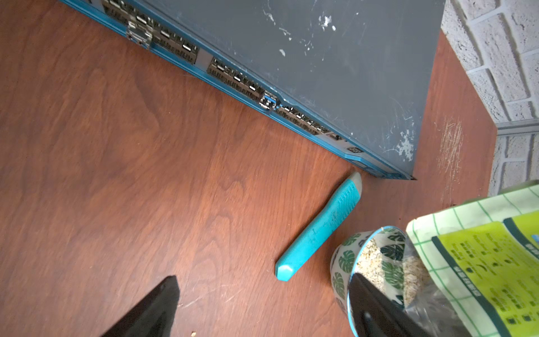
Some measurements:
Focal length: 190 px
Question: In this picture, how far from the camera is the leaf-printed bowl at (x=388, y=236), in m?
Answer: 0.232

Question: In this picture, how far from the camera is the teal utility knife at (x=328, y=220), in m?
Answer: 0.221

